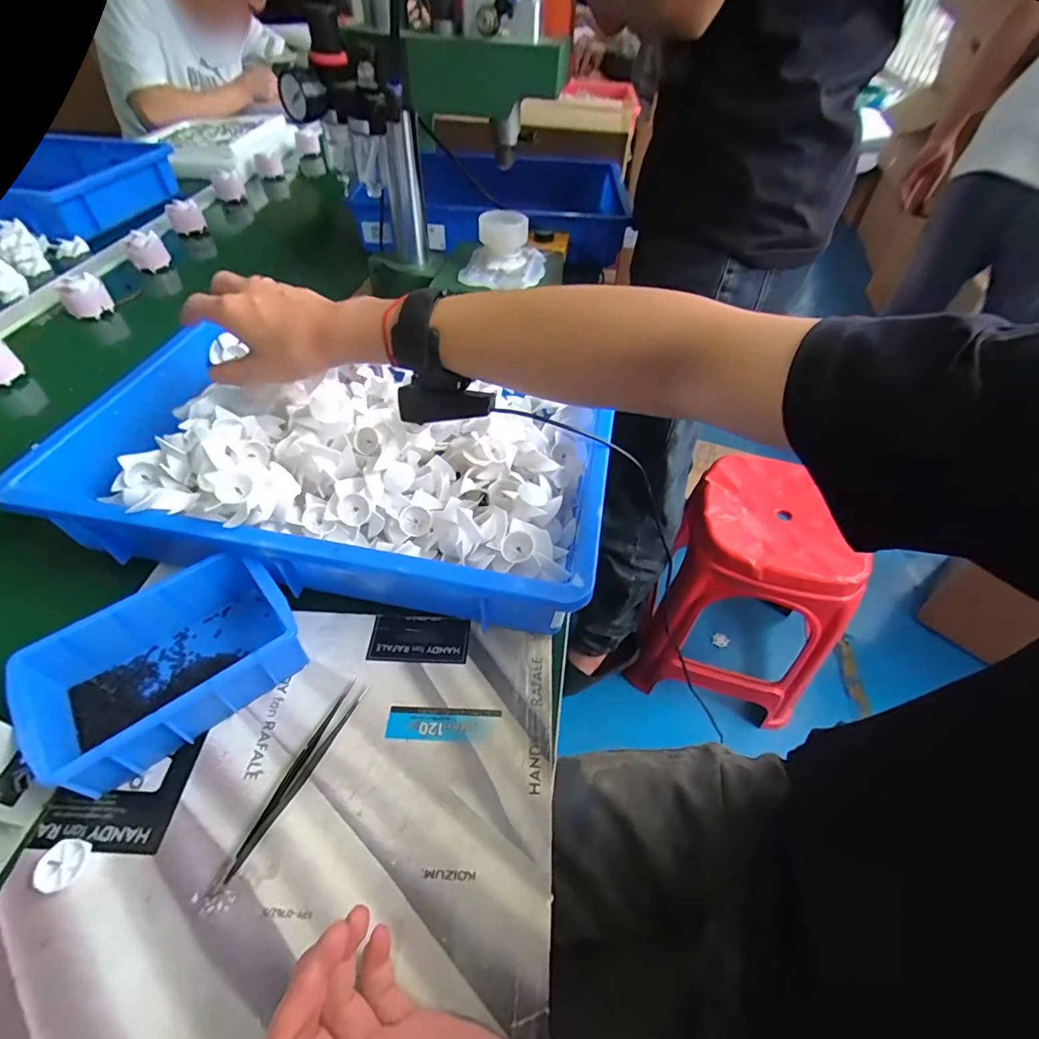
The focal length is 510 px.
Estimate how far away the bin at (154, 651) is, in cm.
33.8
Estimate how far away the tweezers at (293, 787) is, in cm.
32.0
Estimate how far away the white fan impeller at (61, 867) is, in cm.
28.3
